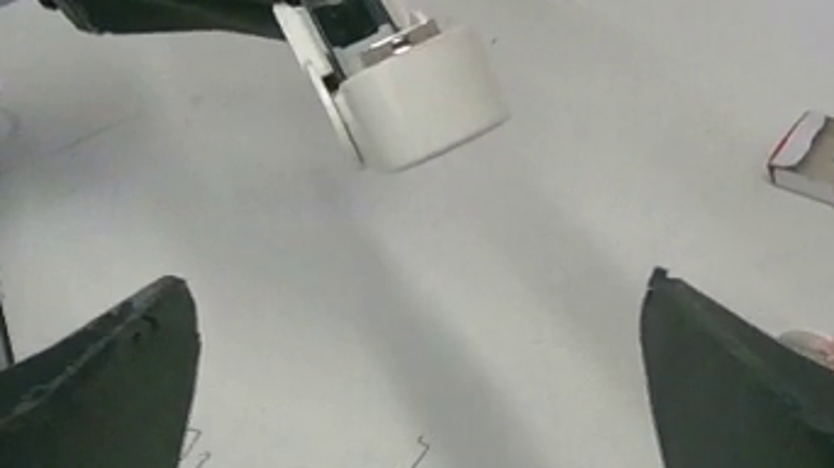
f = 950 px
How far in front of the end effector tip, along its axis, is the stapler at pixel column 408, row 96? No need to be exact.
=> 5 centimeters
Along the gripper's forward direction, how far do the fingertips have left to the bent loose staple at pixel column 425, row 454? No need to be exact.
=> 5 centimeters
